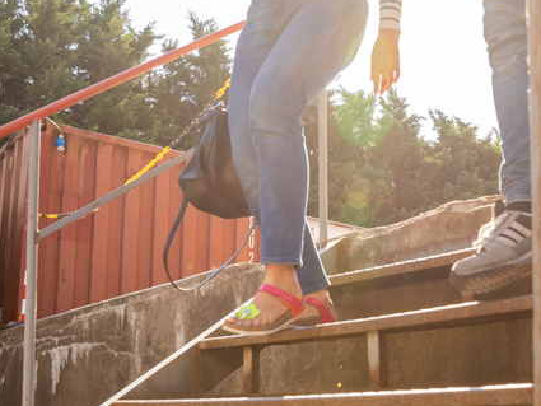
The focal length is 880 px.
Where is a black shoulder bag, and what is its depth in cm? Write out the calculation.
Location: (210, 186)
Edge pixels: (194, 289), (223, 107)
Apparent size = sqrt((223 - 194)^2 + (289 - 107)^2) = 184 px
Actual size ≈ 56.7 cm
Depth = focal length * actual size / apparent size = 880 * 56.7 / 184 = 271.2 cm
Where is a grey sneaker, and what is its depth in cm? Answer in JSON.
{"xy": [507, 250], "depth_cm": 208.8}
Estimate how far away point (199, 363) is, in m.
2.670
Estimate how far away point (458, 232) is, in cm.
290.3
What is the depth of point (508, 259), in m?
2.076
